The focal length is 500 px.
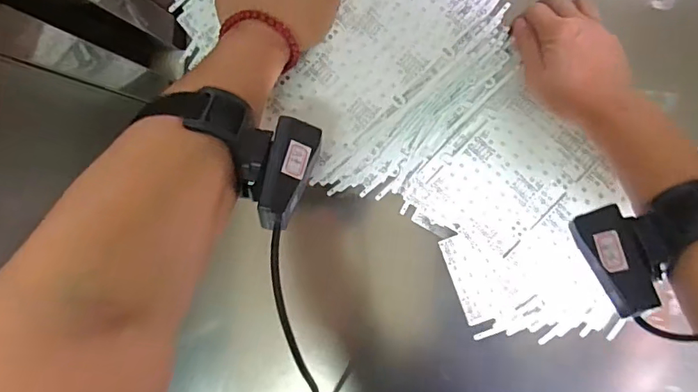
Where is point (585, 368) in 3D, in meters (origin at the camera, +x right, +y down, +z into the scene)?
(0.265, 0.192, 0.546)

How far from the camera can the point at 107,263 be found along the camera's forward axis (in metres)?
0.24

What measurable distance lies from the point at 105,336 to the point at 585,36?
13.59 inches

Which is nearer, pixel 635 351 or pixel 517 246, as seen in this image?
pixel 517 246

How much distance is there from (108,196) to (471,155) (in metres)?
0.26

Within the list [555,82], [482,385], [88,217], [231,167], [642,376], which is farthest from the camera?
[482,385]

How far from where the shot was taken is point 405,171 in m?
0.41

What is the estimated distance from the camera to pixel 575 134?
1.252ft

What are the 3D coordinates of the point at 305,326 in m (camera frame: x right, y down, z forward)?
(-0.047, 0.148, 0.594)

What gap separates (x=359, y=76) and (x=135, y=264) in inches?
8.23

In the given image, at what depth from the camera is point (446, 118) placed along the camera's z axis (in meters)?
0.40

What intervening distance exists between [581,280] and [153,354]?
0.30 m

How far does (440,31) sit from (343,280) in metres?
0.34

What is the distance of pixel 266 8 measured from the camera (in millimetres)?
357

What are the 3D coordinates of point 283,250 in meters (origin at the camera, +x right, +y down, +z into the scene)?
(-0.070, 0.059, 0.575)

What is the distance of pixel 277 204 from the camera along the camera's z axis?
30.7 cm

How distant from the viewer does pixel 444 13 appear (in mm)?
363

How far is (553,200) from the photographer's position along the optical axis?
0.38 metres

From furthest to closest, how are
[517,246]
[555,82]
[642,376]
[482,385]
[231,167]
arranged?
[482,385]
[642,376]
[517,246]
[555,82]
[231,167]

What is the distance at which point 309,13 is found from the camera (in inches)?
14.32

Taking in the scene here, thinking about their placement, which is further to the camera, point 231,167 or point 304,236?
point 304,236

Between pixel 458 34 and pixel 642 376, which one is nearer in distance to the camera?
pixel 458 34

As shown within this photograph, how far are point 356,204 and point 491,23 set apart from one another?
29.5cm
